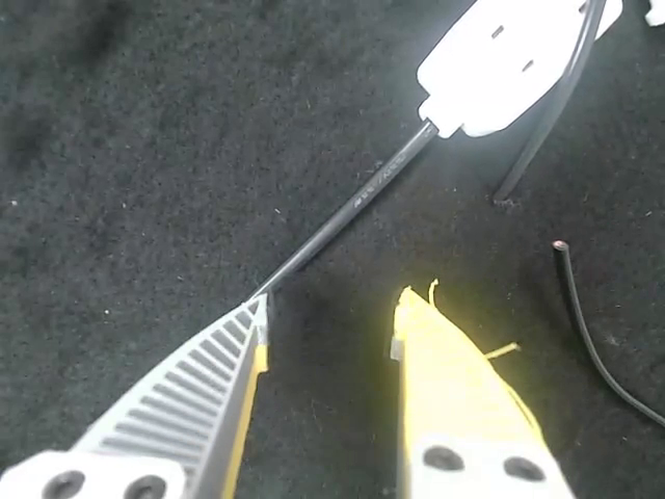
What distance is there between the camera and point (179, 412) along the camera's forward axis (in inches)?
3.38

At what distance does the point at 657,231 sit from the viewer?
0.150 metres

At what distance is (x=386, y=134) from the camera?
0.137m

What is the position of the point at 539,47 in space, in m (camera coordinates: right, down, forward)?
(0.055, -0.049, 0.120)

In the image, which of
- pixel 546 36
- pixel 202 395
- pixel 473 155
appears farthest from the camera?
pixel 473 155

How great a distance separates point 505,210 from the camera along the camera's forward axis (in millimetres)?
144

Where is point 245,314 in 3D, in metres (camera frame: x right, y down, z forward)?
(-0.018, 0.018, 0.116)

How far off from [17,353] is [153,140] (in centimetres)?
7.2

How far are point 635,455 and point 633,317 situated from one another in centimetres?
4.9

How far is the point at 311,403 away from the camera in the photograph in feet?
0.477

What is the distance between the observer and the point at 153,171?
13.3 centimetres

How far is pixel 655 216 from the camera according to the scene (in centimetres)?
15.0

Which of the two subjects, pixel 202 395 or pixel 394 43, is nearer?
pixel 202 395

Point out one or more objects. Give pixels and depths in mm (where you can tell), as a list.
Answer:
- black cloth table [134, 156]: 132 mm
- black round cable [353, 203]

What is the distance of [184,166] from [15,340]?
0.069m

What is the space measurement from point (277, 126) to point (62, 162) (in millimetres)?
60

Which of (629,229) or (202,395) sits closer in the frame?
(202,395)

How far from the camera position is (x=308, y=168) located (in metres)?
0.137
